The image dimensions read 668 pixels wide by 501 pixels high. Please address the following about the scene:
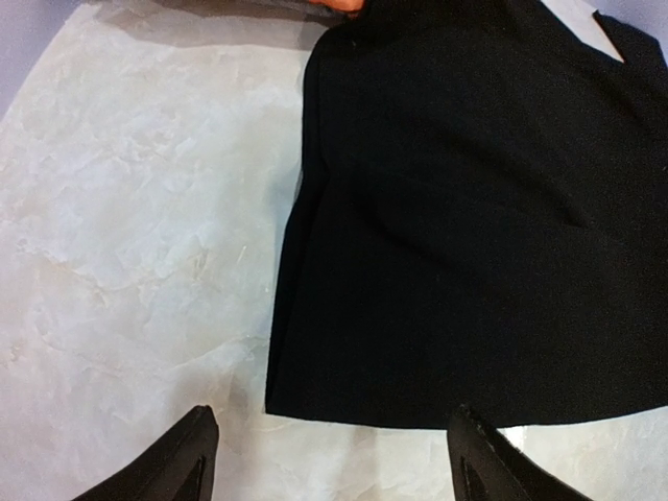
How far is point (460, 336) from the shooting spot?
0.17 m

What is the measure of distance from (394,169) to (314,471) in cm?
15.9

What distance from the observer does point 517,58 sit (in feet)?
0.79

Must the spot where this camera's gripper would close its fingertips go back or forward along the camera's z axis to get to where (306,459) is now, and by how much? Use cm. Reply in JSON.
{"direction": "forward", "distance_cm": 5.0}

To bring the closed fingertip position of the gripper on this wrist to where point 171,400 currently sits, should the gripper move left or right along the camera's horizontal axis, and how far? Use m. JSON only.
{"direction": "left", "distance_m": 0.073}

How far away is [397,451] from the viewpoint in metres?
0.15

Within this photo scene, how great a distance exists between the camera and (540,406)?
0.16 metres

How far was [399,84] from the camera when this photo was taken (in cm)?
20.9

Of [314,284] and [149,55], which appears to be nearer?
[314,284]

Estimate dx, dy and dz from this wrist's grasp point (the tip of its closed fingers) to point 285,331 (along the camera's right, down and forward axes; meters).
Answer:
(-0.021, -0.013, 0.065)

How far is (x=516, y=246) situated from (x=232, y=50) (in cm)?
21.6

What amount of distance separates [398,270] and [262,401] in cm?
9.0

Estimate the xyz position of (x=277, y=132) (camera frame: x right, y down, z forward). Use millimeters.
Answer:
(-30, -63, 190)

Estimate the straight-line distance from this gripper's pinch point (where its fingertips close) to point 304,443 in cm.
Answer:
6.6

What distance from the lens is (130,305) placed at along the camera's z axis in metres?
0.15

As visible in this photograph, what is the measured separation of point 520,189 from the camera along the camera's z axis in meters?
0.20

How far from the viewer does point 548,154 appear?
0.21 meters

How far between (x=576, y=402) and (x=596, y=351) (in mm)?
36

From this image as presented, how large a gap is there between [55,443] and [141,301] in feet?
0.30

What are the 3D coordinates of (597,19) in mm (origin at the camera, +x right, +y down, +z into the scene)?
(375, -318, 332)

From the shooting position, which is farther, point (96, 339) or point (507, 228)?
point (507, 228)

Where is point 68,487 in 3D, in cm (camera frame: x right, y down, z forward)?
(-13.3, 12.3, 11.6)

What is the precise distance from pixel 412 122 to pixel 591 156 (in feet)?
0.52

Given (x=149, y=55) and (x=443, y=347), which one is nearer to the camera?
(x=443, y=347)

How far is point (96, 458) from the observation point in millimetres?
125
